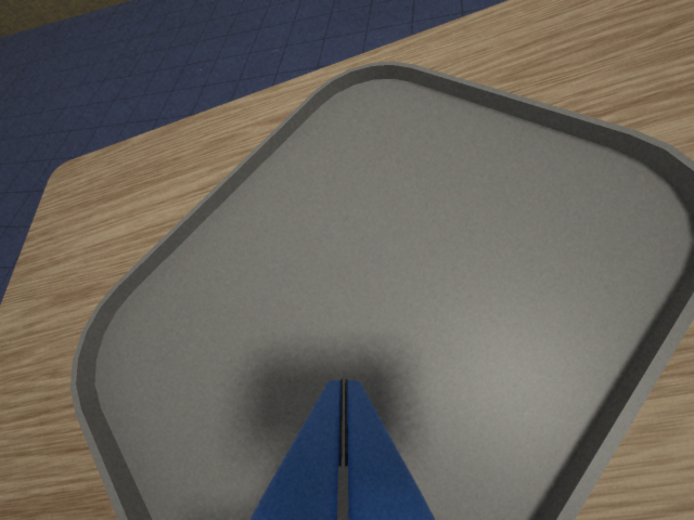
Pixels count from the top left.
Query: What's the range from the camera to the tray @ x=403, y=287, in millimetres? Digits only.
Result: 138
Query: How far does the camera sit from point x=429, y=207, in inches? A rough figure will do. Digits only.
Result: 6
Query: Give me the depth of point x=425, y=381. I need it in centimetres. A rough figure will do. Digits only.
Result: 12
